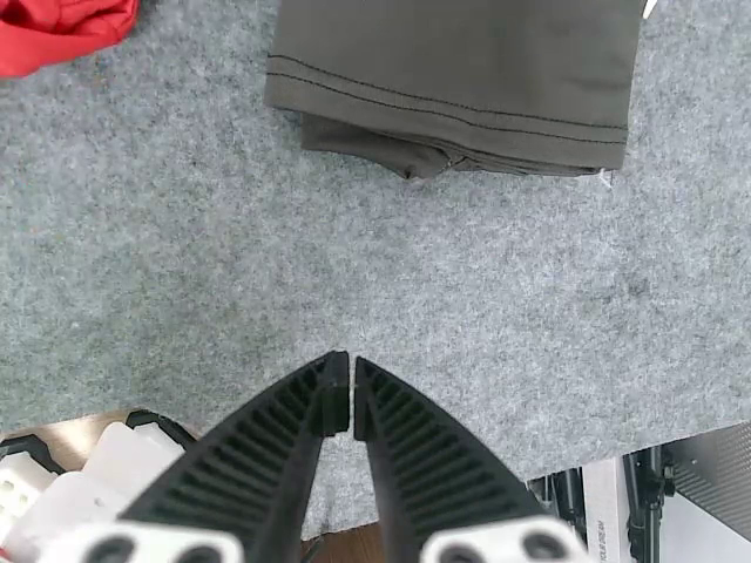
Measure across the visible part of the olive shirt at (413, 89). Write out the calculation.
Actual size ≈ 15.4 cm
Edge pixels: (265, 89), (630, 89)
Size in the image = 630 - 265 = 365 px
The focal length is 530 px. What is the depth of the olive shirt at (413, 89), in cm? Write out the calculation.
Depth = focal length × actual size / size in the image = 530 × 15.4 / 365 = 22.4 cm
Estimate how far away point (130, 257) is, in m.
0.233
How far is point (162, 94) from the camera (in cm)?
22.3
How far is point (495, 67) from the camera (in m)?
0.226
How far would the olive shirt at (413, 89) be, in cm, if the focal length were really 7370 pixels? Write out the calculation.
Depth = focal length × actual size / size in the image = 7370 × 15.4 / 365 = 311.0 cm
